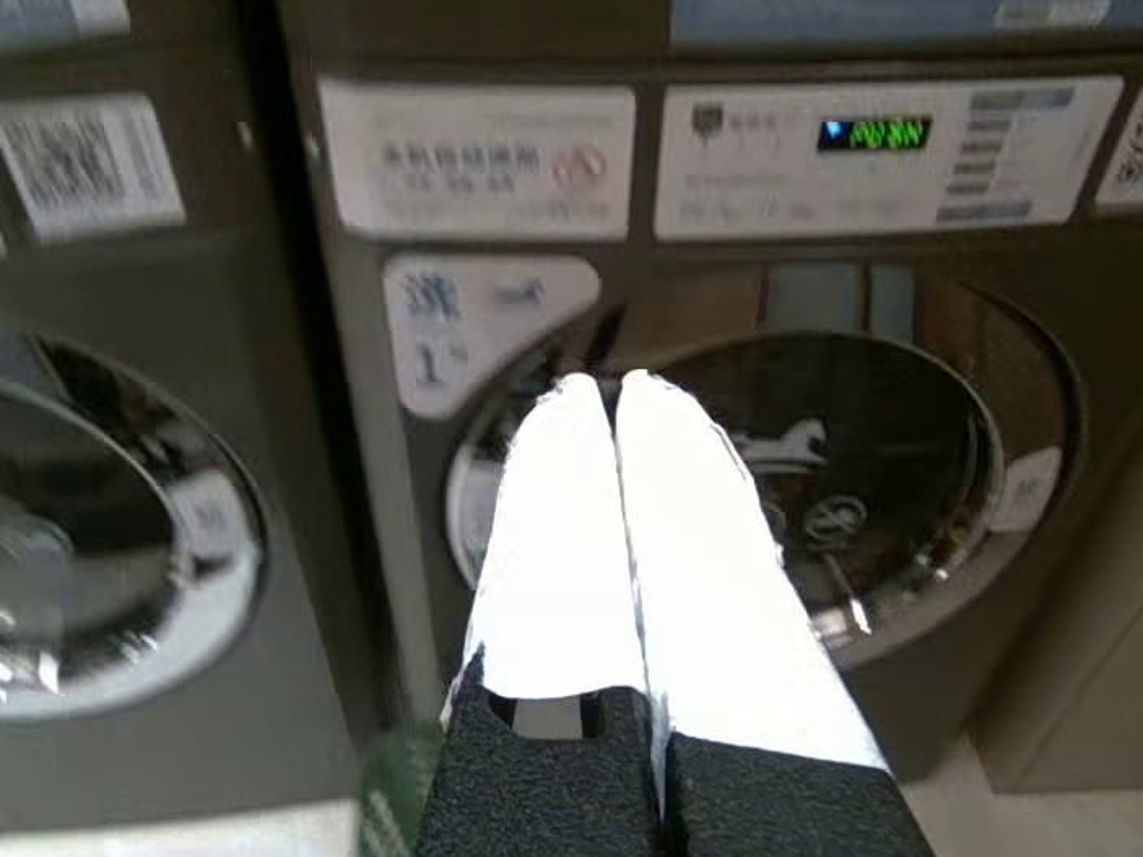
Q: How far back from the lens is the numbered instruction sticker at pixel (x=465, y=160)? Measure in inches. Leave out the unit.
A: 26.3
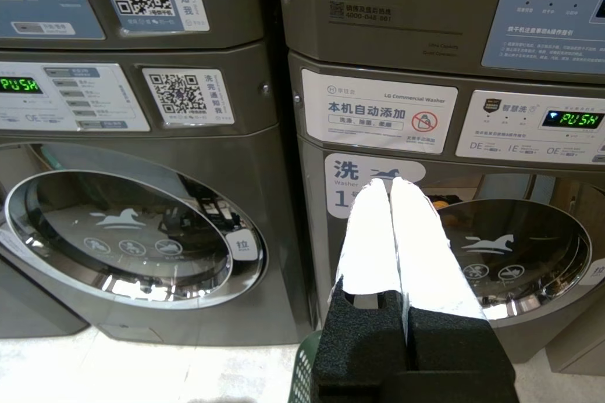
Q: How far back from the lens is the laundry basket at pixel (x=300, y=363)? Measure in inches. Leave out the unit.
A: 37.2
